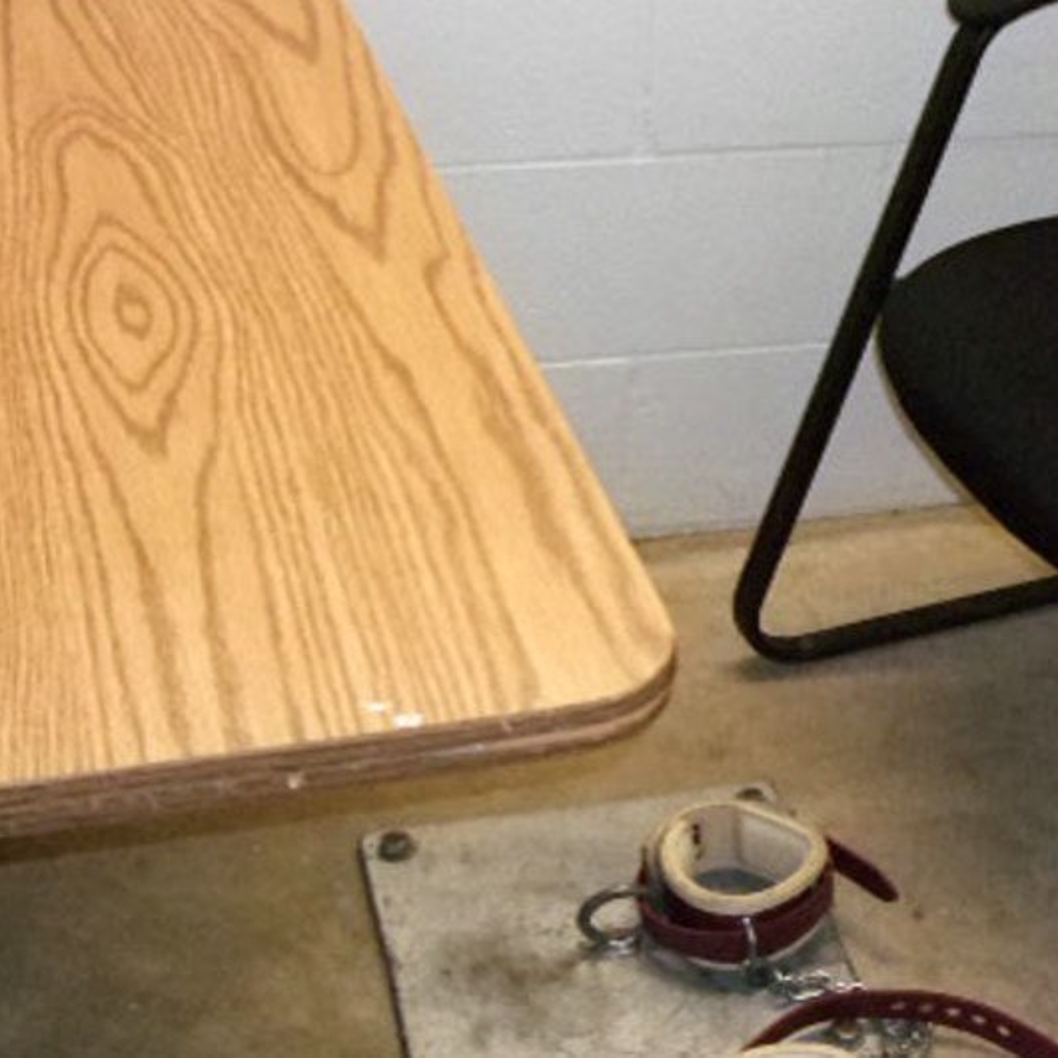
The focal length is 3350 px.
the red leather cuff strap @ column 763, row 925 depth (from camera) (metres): 1.95
